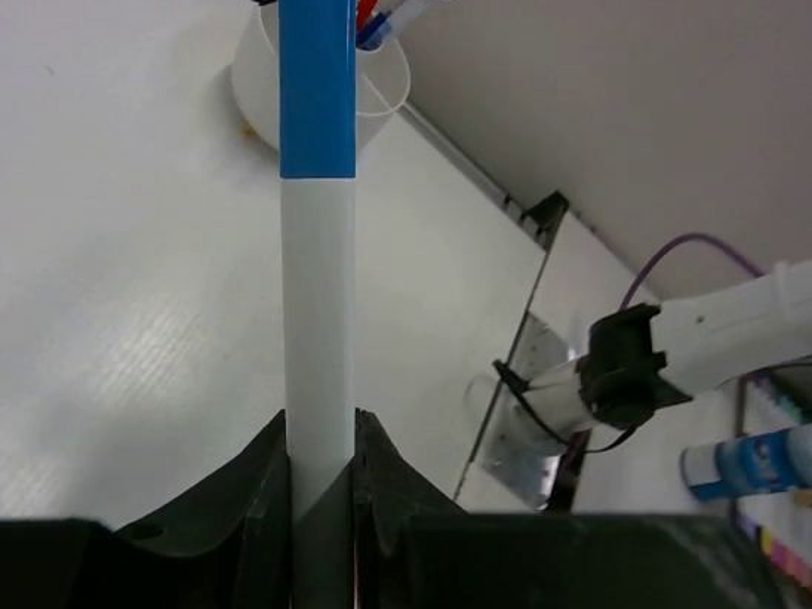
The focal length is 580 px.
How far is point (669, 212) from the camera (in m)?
0.71
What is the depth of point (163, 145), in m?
0.49
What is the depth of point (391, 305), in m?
0.55
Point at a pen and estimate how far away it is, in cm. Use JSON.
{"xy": [317, 291], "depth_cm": 9.8}
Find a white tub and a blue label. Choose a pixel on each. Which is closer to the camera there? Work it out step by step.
White tub: at (258, 86), depth ≈ 48.1 cm
Blue label: at (759, 461), depth ≈ 61.0 cm
Depths: 48.1 < 61.0
Closer to the camera: white tub
